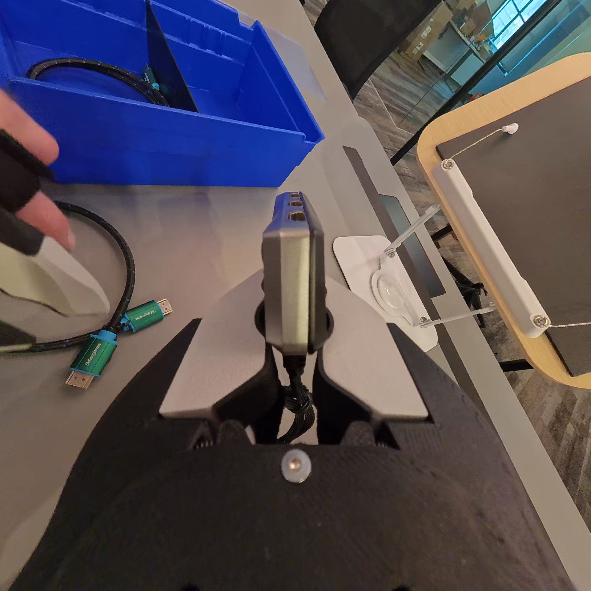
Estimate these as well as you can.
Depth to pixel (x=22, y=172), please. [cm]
Its depth is about 11.7 cm.
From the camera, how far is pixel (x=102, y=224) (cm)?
Roughly 23.1 cm.
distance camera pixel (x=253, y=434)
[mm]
I'd say 229 mm.
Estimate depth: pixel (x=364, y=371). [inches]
Its depth is about 2.9 in.
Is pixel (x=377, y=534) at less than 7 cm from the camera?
yes
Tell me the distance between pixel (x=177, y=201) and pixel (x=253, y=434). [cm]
They're about 26.7 cm apart.
